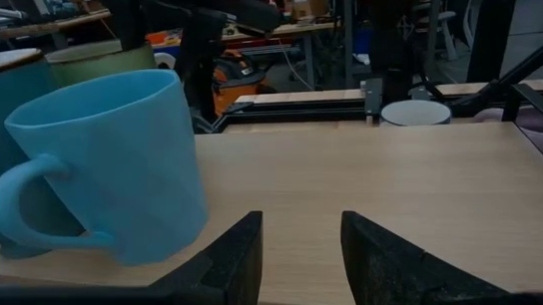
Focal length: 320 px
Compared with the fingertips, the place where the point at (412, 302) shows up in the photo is lower.
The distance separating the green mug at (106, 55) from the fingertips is 225 mm.
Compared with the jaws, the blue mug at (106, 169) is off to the left.
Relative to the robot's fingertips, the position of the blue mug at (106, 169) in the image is higher.
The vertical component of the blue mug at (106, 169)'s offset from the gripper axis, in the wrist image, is 4 mm up.
